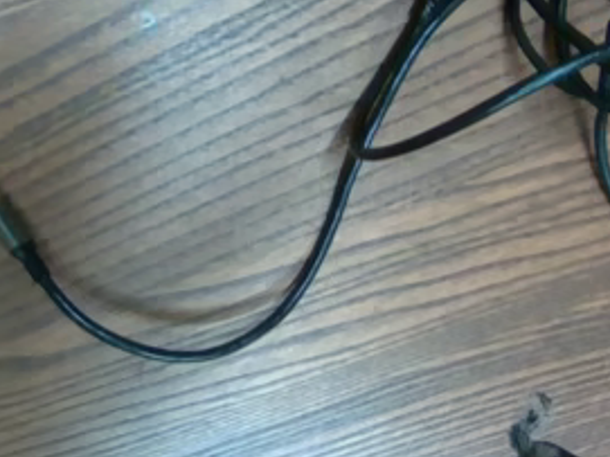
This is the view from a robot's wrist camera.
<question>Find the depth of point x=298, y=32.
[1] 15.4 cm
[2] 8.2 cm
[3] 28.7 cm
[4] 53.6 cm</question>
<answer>[3]</answer>
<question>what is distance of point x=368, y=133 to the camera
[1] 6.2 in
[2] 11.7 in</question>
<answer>[2]</answer>
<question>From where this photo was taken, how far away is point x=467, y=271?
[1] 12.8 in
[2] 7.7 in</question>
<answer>[1]</answer>
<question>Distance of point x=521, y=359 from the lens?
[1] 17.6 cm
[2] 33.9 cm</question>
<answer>[2]</answer>
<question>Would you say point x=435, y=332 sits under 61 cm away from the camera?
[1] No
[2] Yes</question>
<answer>[2]</answer>
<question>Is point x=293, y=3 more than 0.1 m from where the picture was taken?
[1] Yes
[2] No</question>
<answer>[1]</answer>
